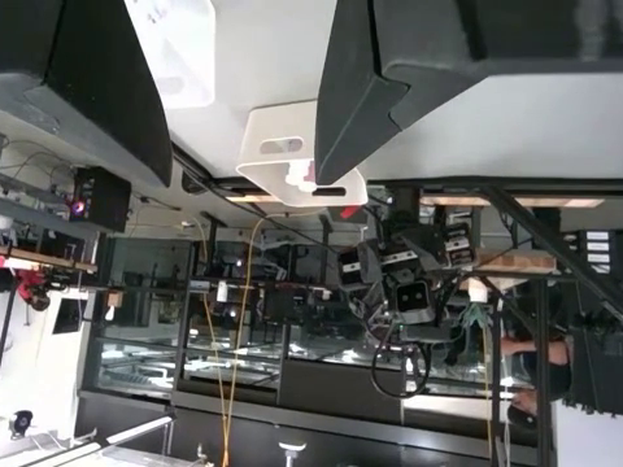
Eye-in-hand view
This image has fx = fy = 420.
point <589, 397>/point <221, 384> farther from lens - point <221, 384>
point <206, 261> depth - 4.2 m
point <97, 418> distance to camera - 4.4 m
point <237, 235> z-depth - 4.6 m
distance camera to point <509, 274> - 1.8 m
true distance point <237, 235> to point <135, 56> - 4.6 m
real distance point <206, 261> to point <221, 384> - 1.3 m
